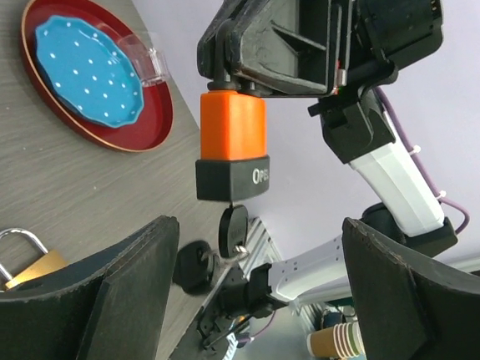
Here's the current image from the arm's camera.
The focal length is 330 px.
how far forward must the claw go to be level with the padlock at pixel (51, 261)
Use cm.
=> 10.1
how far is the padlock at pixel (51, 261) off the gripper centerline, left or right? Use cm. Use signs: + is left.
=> +26.4
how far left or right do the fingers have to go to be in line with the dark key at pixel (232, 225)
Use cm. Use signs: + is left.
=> +1.2
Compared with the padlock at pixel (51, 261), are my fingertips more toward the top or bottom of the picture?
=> top
